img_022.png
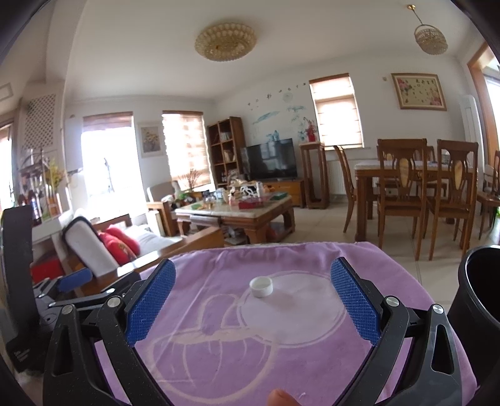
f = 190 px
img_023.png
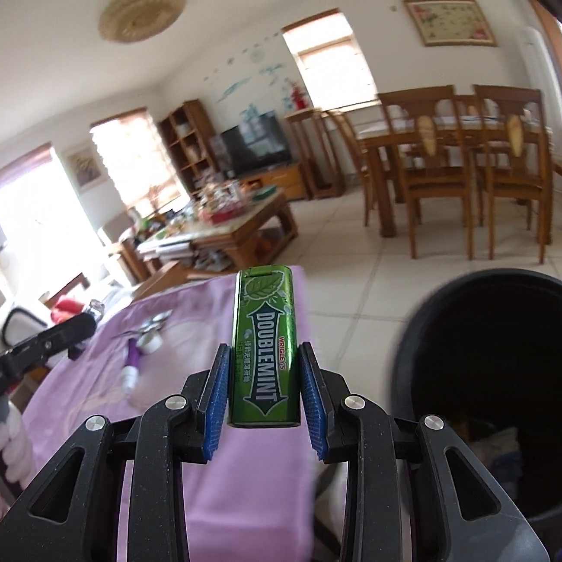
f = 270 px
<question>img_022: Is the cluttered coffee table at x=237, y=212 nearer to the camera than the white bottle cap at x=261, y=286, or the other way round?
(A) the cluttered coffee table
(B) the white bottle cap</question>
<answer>B</answer>
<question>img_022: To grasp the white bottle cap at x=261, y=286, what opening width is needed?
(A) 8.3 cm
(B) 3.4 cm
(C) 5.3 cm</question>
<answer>B</answer>
